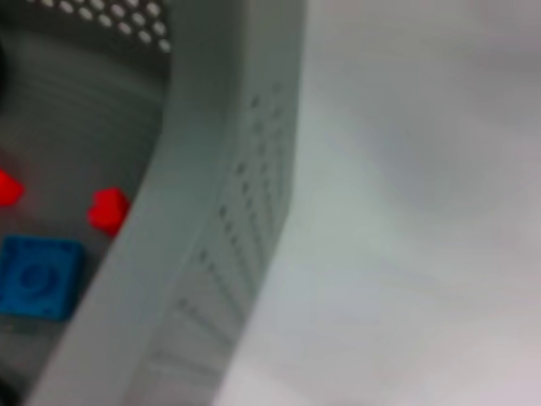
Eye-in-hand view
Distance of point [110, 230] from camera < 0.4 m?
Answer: Yes.
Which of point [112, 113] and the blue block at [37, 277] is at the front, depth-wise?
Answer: blue block at [37, 277]
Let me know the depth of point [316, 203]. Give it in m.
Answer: 0.238
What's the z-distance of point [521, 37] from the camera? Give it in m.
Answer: 0.263
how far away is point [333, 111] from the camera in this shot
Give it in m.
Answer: 0.253
